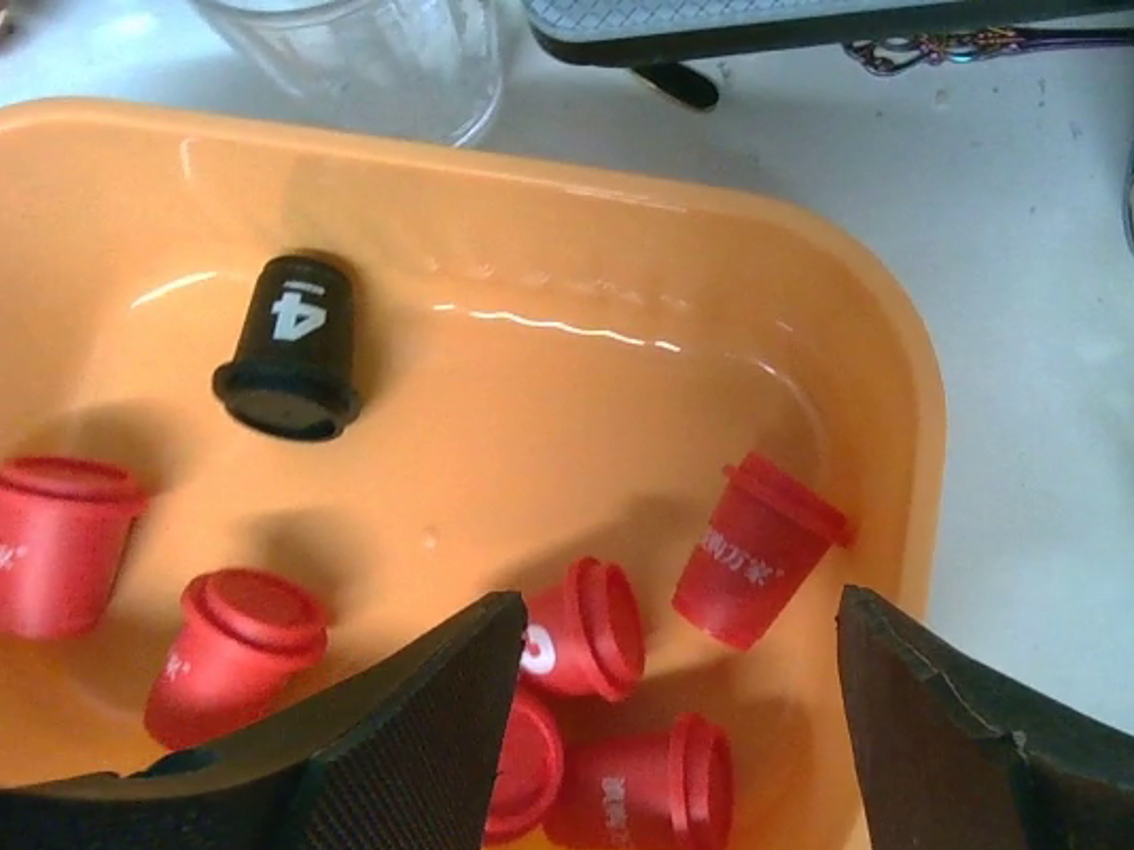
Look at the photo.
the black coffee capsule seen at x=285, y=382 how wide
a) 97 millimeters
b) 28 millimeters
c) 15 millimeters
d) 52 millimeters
b

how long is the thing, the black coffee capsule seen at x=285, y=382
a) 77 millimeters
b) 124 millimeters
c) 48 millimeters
c

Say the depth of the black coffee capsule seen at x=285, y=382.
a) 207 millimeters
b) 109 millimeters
a

